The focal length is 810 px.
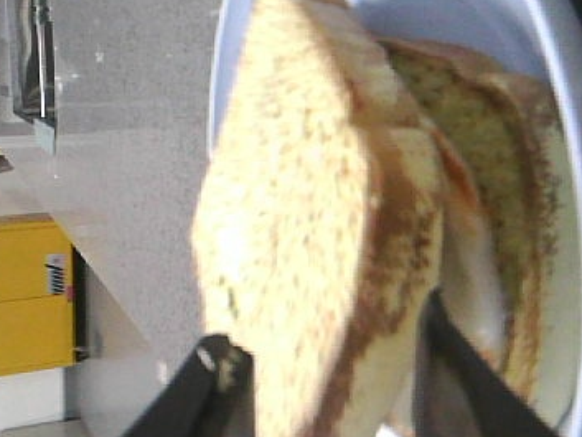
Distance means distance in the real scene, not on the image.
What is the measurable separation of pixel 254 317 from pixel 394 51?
0.076 metres

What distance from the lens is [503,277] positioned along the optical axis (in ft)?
0.558

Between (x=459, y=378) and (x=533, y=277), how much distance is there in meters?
0.077

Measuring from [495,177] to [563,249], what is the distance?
0.066 ft

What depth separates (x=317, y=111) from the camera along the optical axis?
178 millimetres

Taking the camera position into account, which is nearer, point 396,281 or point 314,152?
point 396,281

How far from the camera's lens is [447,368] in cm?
9.9

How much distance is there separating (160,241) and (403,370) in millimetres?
381

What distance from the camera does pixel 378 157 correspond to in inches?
5.92

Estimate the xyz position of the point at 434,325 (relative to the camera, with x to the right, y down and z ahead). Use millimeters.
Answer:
(20, 15, 114)

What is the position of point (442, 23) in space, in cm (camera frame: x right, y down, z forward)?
(4.3, -5.6, 22.8)

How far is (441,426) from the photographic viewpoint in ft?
0.315

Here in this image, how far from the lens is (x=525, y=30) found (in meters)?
0.194

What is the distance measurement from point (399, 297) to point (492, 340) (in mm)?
36

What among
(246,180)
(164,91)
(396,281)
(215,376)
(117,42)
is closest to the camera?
(215,376)

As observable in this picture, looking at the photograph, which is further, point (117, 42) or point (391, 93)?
point (117, 42)

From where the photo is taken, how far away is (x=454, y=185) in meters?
0.175

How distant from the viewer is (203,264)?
0.817ft

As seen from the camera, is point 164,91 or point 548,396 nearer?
point 548,396

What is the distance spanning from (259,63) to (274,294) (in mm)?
71

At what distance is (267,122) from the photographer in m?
0.210

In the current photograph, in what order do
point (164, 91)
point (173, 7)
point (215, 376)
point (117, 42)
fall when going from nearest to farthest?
point (215, 376) → point (173, 7) → point (164, 91) → point (117, 42)

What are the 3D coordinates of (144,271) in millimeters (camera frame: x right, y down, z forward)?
(-101, 36, 568)
